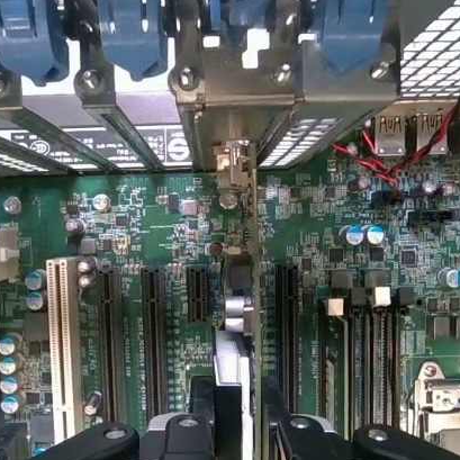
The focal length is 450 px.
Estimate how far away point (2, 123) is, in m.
0.113
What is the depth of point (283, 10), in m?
0.088
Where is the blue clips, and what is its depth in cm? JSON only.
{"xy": [129, 30], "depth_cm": 7.8}
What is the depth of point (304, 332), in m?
0.206
